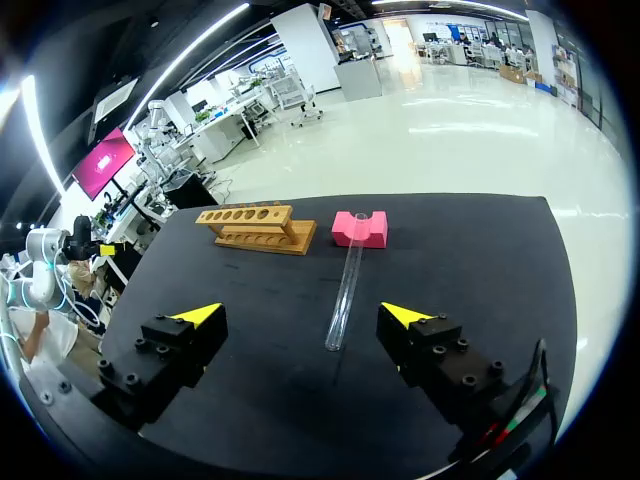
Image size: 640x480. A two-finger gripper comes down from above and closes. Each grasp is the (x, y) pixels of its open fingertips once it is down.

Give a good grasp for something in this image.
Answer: [[347, 254], [359, 215]]

